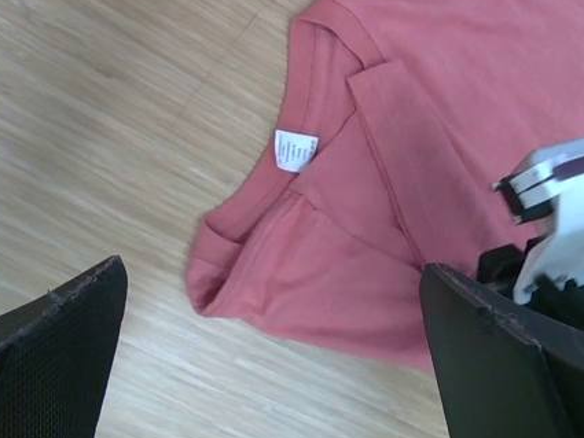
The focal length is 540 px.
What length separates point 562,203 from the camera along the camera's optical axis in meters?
0.23

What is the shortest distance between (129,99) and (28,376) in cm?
27.4

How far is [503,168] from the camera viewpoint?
0.42 metres

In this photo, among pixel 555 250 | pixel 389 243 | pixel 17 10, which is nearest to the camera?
pixel 555 250

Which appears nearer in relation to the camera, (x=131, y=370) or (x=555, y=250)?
(x=555, y=250)

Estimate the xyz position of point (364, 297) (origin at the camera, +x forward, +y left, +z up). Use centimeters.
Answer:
(38.4, -5.2, -5.5)

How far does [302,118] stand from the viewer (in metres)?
0.37

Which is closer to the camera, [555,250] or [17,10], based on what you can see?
[555,250]

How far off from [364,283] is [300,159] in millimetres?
99

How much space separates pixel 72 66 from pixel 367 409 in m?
0.30

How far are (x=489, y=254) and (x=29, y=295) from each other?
0.877 ft

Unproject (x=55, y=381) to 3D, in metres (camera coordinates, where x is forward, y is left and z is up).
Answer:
(0.103, 0.045, -0.031)

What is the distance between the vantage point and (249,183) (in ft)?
1.18

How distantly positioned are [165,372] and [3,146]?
171mm

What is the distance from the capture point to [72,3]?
32.9 cm

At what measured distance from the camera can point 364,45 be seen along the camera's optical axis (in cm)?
38.3

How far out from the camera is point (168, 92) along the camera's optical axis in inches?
13.62

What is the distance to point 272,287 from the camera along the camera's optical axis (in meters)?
0.36

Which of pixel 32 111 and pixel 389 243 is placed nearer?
pixel 32 111

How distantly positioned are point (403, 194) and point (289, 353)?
5.47 inches

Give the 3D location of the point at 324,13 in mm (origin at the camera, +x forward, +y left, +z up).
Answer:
(374, -23, 144)

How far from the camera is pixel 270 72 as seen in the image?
0.36 metres

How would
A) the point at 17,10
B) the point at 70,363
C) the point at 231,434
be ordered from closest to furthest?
the point at 70,363, the point at 17,10, the point at 231,434
